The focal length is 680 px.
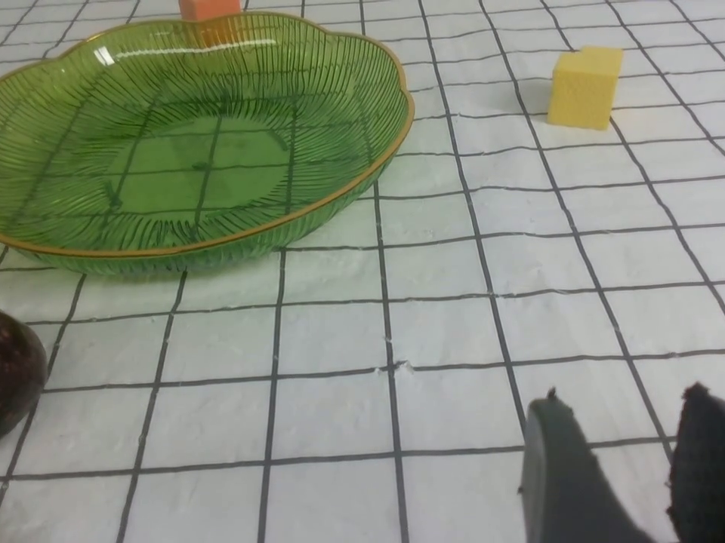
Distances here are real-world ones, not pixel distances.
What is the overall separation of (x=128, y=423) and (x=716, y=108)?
37.1 centimetres

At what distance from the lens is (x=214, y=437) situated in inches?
10.09

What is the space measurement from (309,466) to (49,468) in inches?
3.78

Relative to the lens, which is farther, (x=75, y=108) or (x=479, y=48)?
(x=479, y=48)

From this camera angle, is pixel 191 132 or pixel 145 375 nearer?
pixel 145 375

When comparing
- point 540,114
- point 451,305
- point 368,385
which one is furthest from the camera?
point 540,114

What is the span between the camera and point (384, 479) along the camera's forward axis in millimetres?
238

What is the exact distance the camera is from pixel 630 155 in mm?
382

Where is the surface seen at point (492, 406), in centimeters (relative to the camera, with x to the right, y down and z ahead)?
(4.9, 5.1, 26.0)

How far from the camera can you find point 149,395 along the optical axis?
0.897 ft

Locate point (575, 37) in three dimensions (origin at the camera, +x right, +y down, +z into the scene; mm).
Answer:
(154, -169, 500)

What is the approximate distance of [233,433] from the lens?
257mm

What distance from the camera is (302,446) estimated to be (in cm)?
25.1

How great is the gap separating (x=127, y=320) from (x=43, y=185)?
0.427 feet

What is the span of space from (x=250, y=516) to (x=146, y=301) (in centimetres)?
12.5

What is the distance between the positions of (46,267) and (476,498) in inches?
9.26

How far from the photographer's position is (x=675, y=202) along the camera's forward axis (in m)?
0.347

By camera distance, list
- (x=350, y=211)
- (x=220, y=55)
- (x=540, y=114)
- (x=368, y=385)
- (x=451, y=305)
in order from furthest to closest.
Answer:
(x=220, y=55)
(x=540, y=114)
(x=350, y=211)
(x=451, y=305)
(x=368, y=385)

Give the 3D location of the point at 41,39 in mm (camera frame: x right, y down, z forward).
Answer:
(-258, -187, 555)

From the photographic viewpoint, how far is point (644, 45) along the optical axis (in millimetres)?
485

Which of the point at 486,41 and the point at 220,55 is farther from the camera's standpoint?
the point at 486,41

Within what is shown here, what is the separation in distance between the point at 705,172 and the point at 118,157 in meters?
0.329

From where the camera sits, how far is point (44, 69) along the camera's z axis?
16.48 inches
